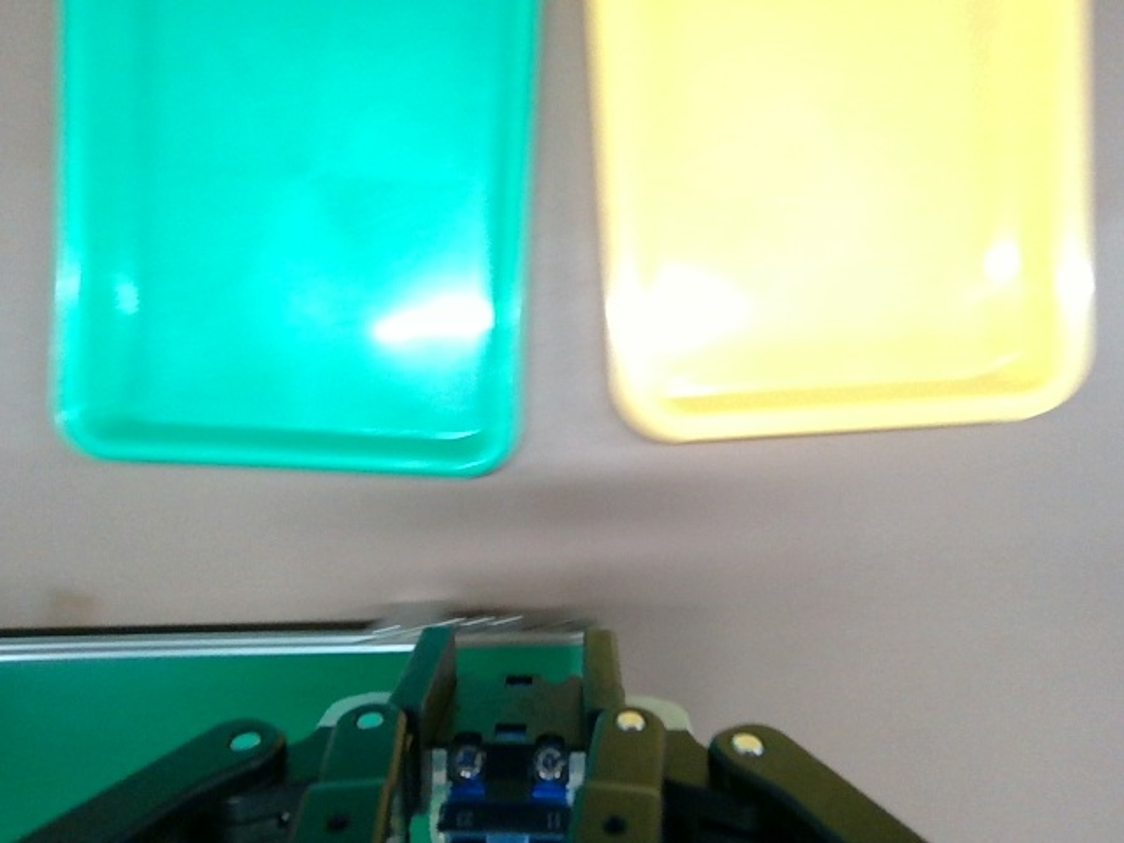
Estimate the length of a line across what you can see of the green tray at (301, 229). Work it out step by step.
Physical size ≈ 25.5 cm
Edges: (58, 228), (526, 238)
Apparent size = √((526 − 58)² + (238 − 228)²) = 468 px
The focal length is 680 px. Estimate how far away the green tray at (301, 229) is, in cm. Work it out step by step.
Distance = focal length × physical size / apparent size = 680 × 25.5 / 468 = 37.1 cm
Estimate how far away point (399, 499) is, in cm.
40.1
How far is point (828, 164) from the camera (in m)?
0.40
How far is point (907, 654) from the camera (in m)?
0.41
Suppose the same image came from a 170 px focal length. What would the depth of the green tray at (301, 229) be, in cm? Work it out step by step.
Distance = focal length × physical size / apparent size = 170 × 25.5 / 468 = 9.3 cm
